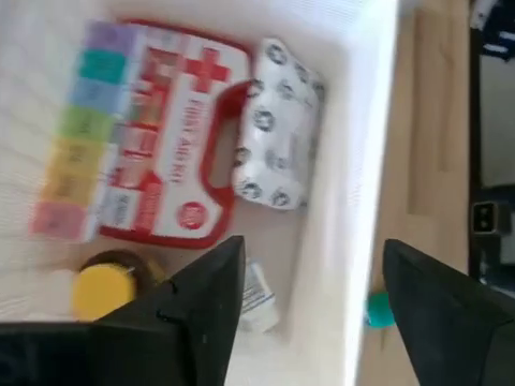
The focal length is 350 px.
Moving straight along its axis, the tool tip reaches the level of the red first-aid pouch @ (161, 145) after 0.269 m.
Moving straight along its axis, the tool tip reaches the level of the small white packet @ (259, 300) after 0.238 m.
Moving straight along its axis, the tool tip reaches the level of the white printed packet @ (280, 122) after 0.297 m.
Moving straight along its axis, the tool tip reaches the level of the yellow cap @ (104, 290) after 0.151 m.
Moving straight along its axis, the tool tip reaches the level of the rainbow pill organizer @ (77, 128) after 0.241 m.
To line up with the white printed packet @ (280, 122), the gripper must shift left.
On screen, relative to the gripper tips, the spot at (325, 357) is lower.
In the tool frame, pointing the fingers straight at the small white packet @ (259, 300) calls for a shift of 0.044 m left and 0.195 m down.
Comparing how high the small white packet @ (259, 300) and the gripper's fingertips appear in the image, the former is lower.
